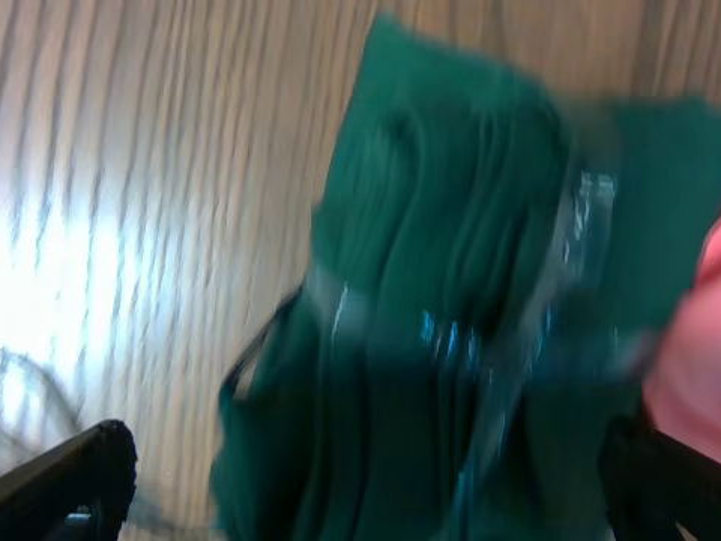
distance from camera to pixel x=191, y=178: 16.3 centimetres
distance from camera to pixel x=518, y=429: 14.5 centimetres
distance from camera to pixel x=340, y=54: 16.9 centimetres
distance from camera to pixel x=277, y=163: 16.7 centimetres
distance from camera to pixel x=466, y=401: 14.0 centimetres
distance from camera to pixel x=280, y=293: 16.9 centimetres
